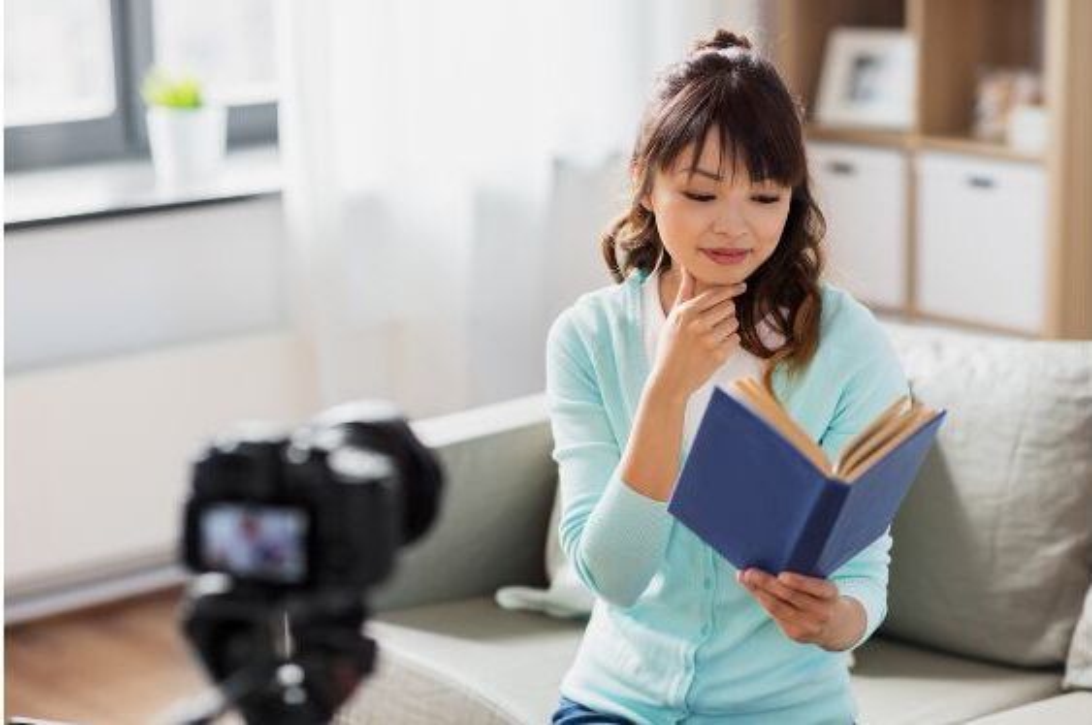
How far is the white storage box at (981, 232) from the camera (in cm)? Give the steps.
Opposite edges: (980, 157), (980, 325)
Actual size ≈ 32.7 cm
Size in pixels = 325 − 157 = 168 px
Focal length ≈ 2630 px
Depth = focal length × actual size ÷ size in pixels = 2630 × 32.7 ÷ 168 = 511.9 cm
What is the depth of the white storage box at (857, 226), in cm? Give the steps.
Opposite edges: (873, 147), (871, 306)
Actual size ≈ 32.7 cm
Size in pixels = √((873 − 871)² + (306 − 147)²) = 159 px
Depth = focal length × actual size ÷ size in pixels = 2630 × 32.7 ÷ 159 = 540.9 cm
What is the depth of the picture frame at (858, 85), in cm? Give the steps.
Opposite edges: (864, 28), (864, 129)
Actual size ≈ 20.7 cm
Size in pixels = 129 − 28 = 101 px
Depth = focal length × actual size ÷ size in pixels = 2630 × 20.7 ÷ 101 = 539.0 cm
